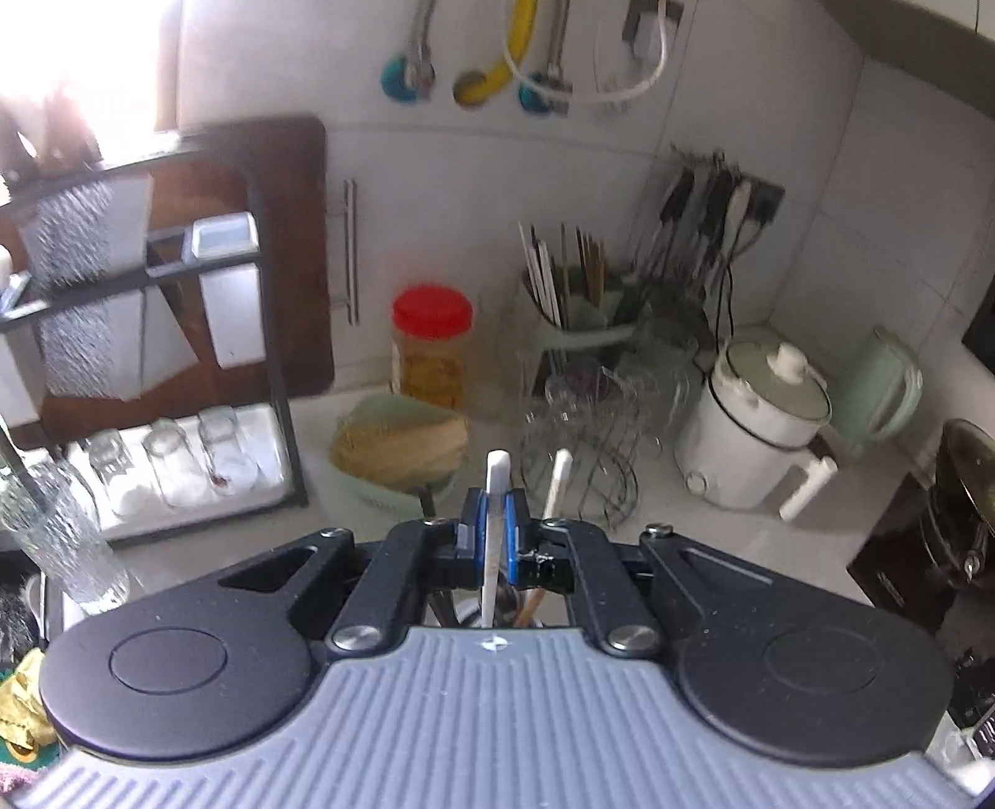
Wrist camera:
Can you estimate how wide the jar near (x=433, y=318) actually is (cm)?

About 8.2 cm

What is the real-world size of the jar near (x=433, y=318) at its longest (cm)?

About 13.8 cm

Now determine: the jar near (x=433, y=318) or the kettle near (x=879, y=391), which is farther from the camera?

The kettle

